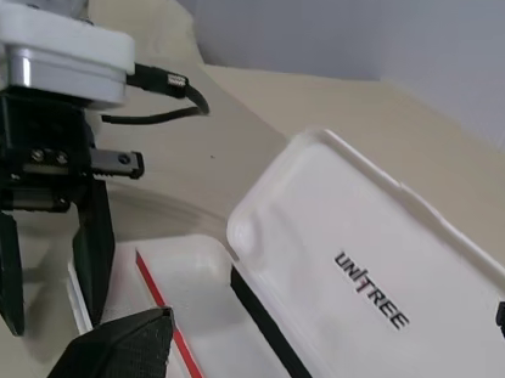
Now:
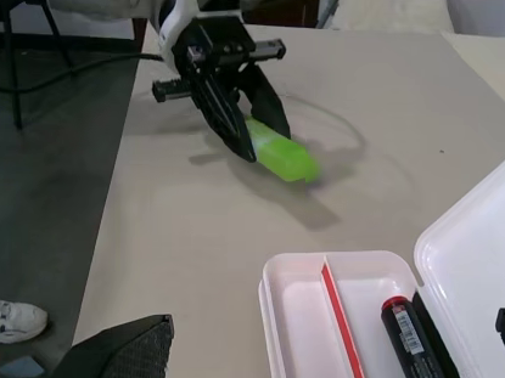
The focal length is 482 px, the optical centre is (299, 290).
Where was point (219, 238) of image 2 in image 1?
hidden
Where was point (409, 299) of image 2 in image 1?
[227, 274]
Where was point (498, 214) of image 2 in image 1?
[296, 186]
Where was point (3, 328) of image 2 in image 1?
out of view
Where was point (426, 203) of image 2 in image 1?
[233, 201]
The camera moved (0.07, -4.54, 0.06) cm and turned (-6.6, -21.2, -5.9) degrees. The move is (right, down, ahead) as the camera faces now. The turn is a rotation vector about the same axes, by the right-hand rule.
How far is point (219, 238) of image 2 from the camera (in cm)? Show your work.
Same point in image 1: hidden, so can't triangulate
Depth by eye: about 30.4 cm
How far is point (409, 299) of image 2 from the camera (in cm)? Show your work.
Same point in image 1: (227, 274)
Lens distortion: small
Without the rotation = (227, 274) rotated by (6.6, 21.2, 5.9) degrees = (413, 219)
Disparity in y = 219 - 299 = -80 px
Pixels from centre = 219 - 290 = -71 px
Depth = (focal length * move down - pixels from centre * move ahead) / disparity = (482 * (-4.54) - (-71) * 0.06) / (-80) = (-2188.28 - (-4.26)) / (-80) = -2184.02 / (-80) = 27.3 cm
